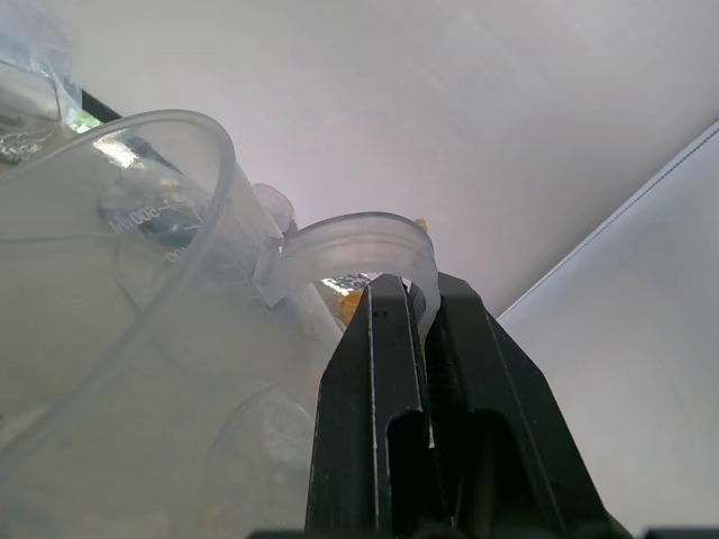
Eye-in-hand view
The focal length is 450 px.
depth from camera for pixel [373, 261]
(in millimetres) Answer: 80mm.
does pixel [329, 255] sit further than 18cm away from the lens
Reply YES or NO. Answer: NO.
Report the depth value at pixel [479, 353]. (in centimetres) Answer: 6.7cm.
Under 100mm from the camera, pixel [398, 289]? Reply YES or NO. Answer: YES.
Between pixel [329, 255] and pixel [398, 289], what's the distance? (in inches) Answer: 0.5in.
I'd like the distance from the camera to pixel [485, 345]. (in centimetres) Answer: 6.8cm.
